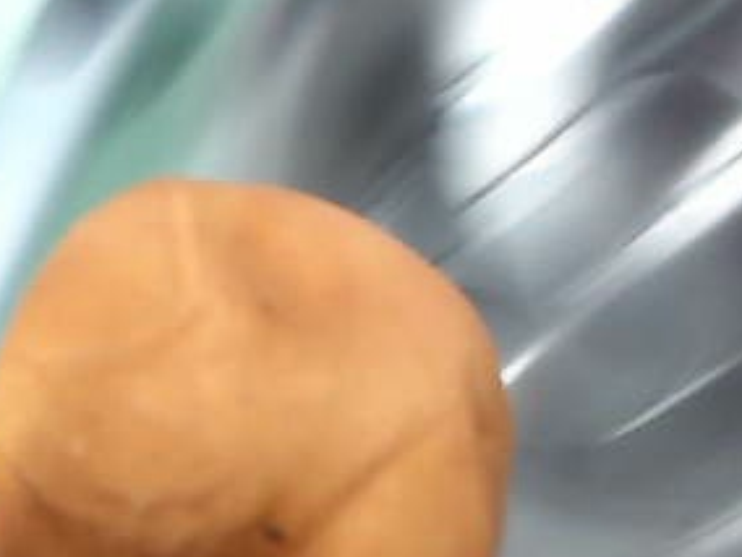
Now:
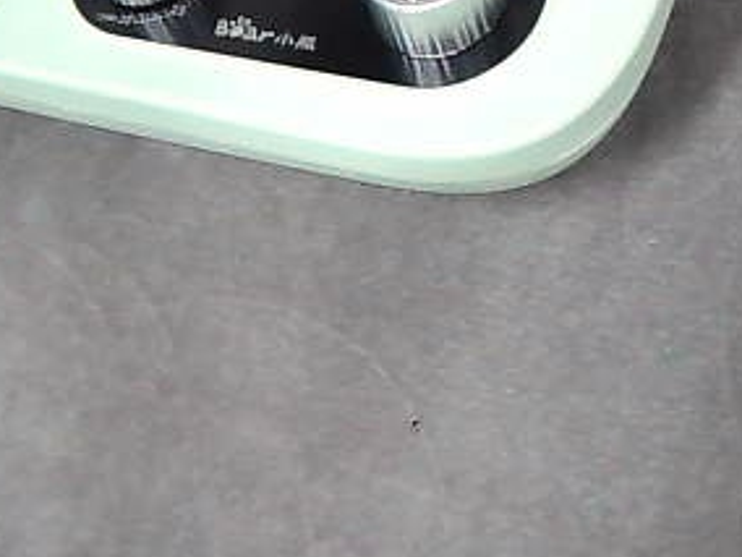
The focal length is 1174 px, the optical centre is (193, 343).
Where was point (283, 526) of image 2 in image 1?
out of view
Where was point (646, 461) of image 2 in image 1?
out of view
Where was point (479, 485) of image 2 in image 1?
out of view
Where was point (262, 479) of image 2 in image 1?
out of view
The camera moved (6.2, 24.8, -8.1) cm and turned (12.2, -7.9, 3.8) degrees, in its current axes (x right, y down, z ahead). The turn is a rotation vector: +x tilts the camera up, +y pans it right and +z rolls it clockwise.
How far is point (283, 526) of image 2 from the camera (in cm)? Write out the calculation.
Same point in image 1: out of view, so can't triangulate
Depth ≈ 32.3 cm
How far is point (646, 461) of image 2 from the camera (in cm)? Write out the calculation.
Same point in image 1: out of view, so can't triangulate
Depth ≈ 29.4 cm
